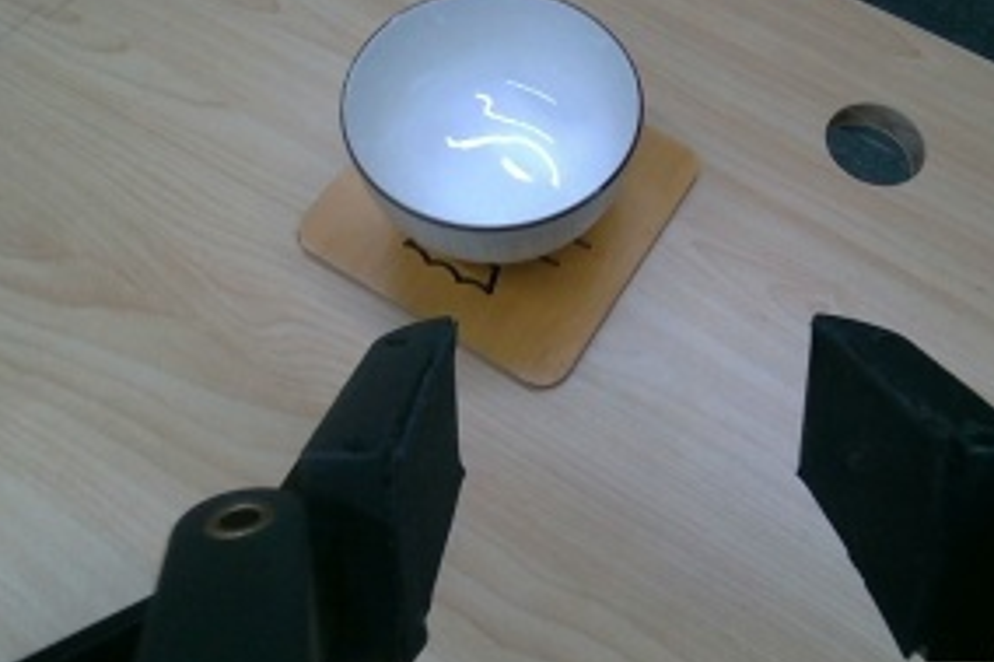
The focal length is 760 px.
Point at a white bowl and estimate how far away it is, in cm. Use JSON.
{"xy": [491, 117], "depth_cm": 29.4}
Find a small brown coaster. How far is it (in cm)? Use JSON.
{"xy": [530, 306], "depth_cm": 33.0}
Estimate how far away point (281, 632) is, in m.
0.05
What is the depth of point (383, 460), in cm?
6.9
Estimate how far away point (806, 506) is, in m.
0.30
